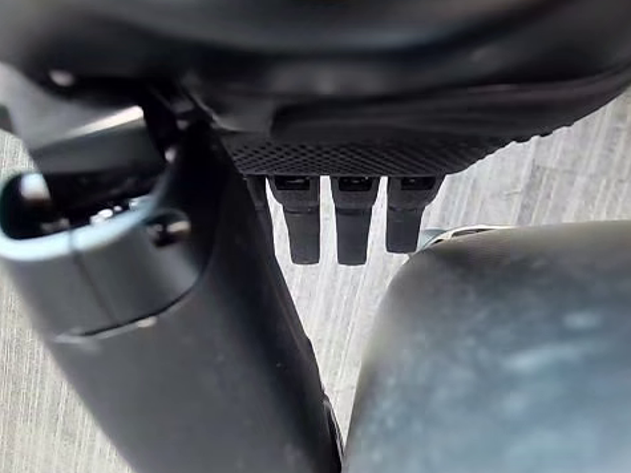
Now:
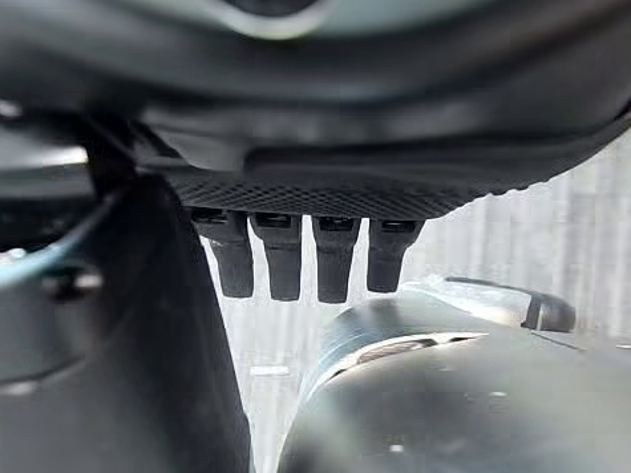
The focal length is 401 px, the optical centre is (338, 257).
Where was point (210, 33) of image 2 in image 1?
moved
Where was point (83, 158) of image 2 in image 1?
moved
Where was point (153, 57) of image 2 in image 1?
moved
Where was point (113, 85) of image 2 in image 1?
moved
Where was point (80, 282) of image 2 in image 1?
moved
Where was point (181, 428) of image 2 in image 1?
on the gripper
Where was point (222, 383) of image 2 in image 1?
on the gripper
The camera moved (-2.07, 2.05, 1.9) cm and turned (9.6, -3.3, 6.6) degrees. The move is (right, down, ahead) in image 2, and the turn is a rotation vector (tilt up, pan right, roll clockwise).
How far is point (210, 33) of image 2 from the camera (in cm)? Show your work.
Match in image 1: it moved, so can't triangulate
Depth by eye ≈ 4.9 cm
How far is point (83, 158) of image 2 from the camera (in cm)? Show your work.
Match in image 1: it moved, so can't triangulate
Depth by eye ≈ 5.2 cm
